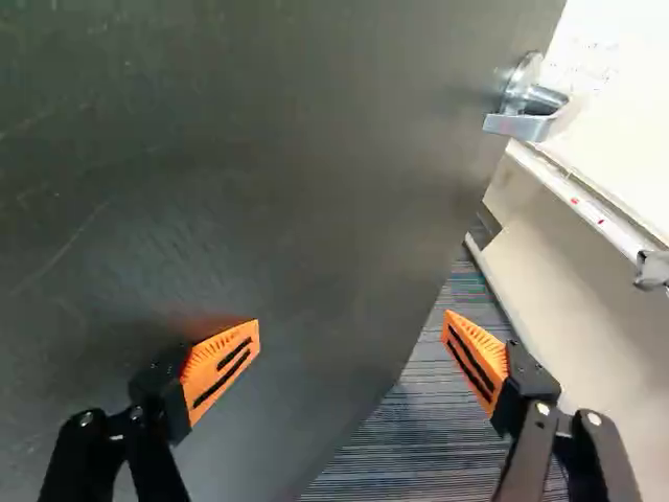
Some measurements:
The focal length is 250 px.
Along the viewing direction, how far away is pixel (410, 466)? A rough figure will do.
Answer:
approx. 83 cm
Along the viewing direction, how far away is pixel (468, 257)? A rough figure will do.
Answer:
approx. 153 cm
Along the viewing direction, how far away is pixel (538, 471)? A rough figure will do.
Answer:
approx. 8 cm
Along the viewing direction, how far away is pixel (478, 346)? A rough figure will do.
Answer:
approx. 14 cm
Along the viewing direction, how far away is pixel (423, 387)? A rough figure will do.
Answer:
approx. 100 cm
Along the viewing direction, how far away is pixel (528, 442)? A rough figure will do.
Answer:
approx. 9 cm
